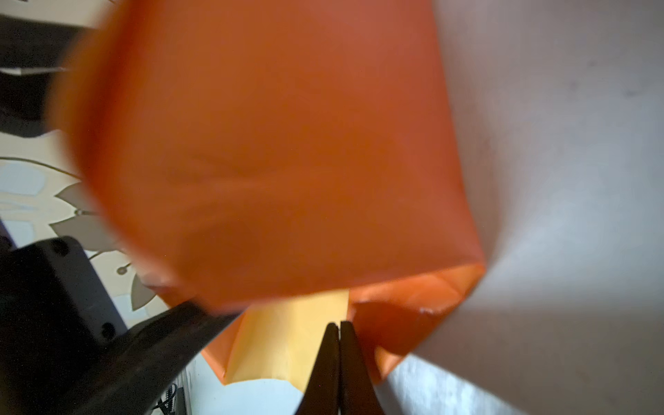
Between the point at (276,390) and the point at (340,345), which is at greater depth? the point at (276,390)
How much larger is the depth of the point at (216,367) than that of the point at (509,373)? about 7.6 cm
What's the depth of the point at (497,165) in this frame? about 6.3 cm
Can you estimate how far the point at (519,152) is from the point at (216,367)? about 17.0 cm
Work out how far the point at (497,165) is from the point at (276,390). about 17.0 cm
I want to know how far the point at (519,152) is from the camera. about 5.9 cm
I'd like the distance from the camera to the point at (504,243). about 6.0 cm
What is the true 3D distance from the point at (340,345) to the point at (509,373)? about 4.7 cm
